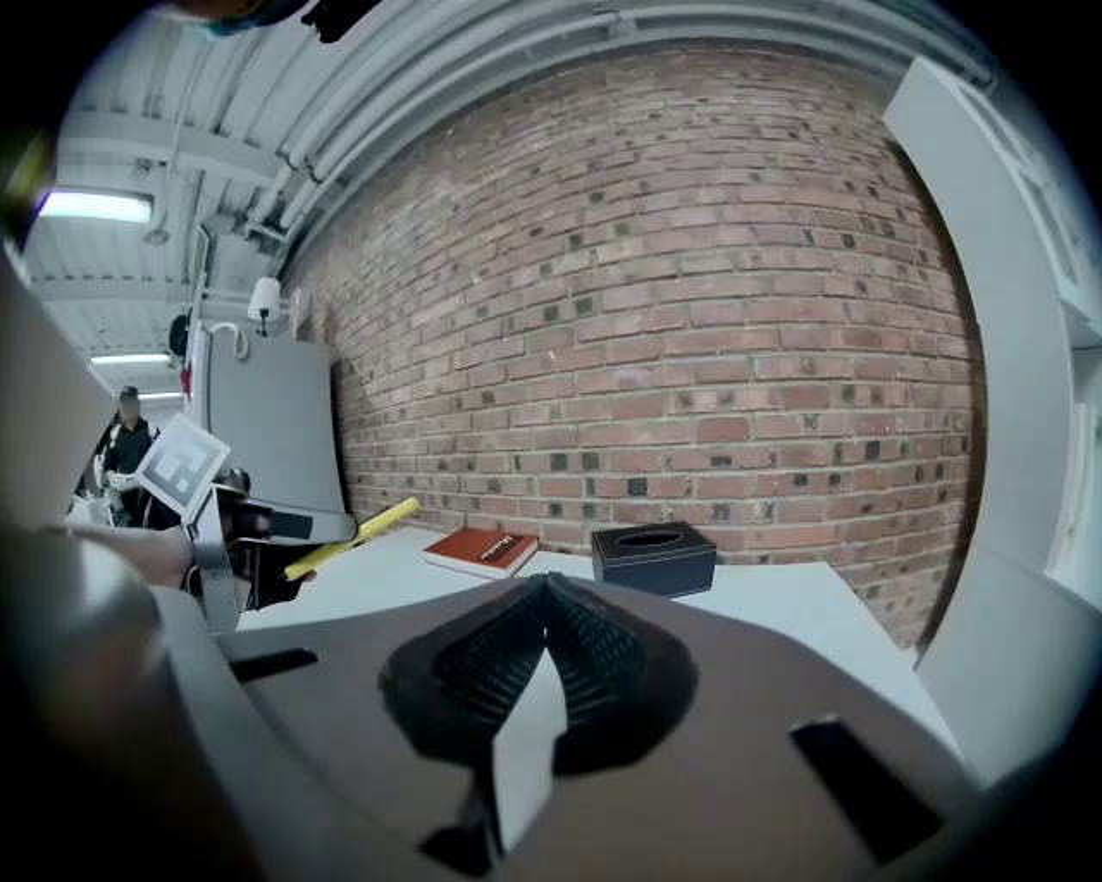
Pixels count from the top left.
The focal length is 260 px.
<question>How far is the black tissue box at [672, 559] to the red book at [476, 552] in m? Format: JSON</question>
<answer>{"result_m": 0.420}</answer>
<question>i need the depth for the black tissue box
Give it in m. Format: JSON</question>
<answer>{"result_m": 0.380}</answer>
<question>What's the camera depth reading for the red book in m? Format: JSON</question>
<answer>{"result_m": 0.566}</answer>
